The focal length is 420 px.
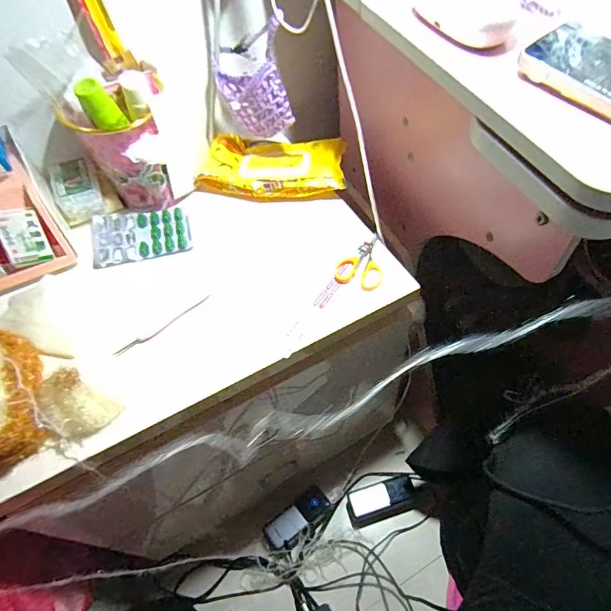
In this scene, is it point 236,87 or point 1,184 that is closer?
point 1,184

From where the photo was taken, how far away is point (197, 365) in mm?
483

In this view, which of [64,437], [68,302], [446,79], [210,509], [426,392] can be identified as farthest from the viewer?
[426,392]

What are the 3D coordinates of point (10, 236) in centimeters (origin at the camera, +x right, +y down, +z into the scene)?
(-32.2, -6.9, 54.1)

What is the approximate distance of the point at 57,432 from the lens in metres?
0.424

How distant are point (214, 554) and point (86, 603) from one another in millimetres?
203

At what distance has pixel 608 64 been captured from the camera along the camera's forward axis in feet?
1.019

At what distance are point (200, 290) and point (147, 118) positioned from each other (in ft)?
0.655

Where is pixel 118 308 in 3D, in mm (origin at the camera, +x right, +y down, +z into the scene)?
(-206, 9, 520)

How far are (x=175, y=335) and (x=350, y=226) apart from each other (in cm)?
26.4

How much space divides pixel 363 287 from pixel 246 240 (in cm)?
17.2

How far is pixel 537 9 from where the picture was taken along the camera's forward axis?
0.376 m

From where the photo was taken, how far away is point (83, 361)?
483 mm

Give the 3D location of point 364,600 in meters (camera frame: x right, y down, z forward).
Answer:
(0.108, 0.533, 0.683)

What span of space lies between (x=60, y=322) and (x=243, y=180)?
286mm

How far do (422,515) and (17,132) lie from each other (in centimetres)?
85.6

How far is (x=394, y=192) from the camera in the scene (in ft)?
2.041

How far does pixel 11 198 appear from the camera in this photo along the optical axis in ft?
1.798

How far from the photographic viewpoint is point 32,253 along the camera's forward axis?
552 millimetres

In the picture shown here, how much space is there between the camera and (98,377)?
47.0cm

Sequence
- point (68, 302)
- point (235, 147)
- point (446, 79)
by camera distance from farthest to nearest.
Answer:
point (235, 147) > point (68, 302) > point (446, 79)

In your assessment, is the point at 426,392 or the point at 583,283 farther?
the point at 426,392

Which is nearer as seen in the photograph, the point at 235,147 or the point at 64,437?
the point at 64,437
